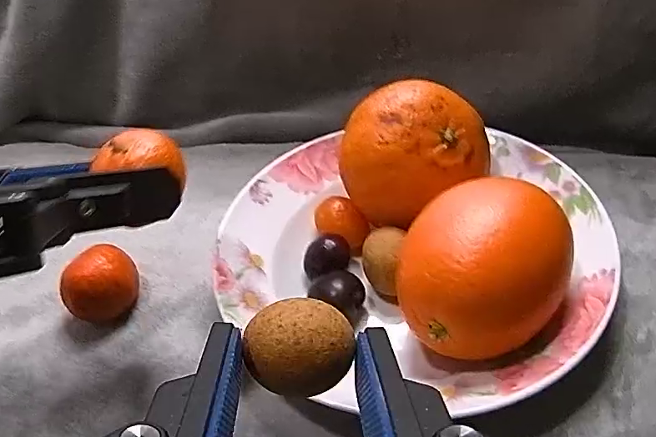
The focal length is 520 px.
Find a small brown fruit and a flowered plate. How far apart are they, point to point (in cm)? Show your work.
Small brown fruit: pixel (300, 340), depth ≈ 11.4 cm
Flowered plate: pixel (268, 228), depth ≈ 24.7 cm
Difference across the image ≈ 2.5 cm
Depth difference = 24.7 − 11.4 = 13.3 cm
Straight-line distance = √(difference across the image² + depth difference²) = √(2.5² + 13.3²) = 13.5 cm
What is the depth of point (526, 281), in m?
0.155
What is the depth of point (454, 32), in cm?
27.6
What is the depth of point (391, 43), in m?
0.294
